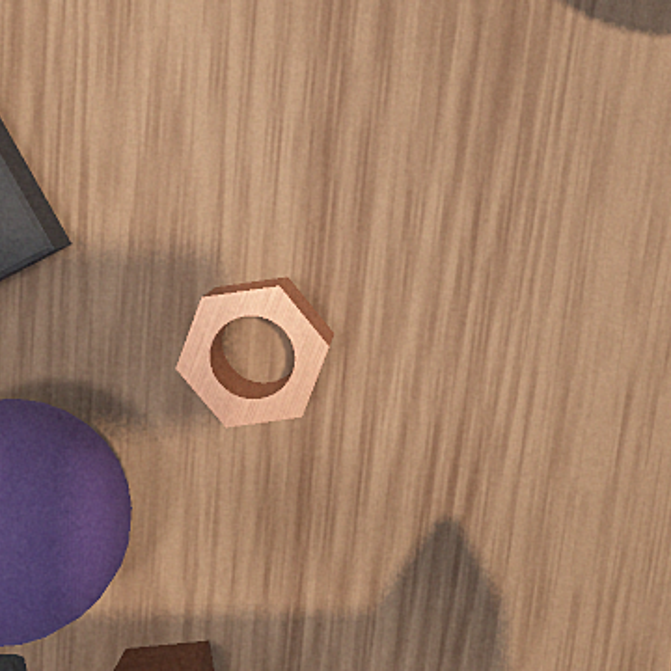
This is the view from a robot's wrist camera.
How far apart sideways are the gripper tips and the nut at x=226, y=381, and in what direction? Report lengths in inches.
1.4 in left
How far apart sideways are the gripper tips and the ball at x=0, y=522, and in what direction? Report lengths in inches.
3.0 in left
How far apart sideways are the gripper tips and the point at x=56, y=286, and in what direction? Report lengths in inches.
3.2 in left
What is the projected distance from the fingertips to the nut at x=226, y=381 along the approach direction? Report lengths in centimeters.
about 11.3 cm
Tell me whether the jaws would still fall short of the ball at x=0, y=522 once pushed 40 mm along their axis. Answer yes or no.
yes
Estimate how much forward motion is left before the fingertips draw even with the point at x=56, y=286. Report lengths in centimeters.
about 13.0 cm
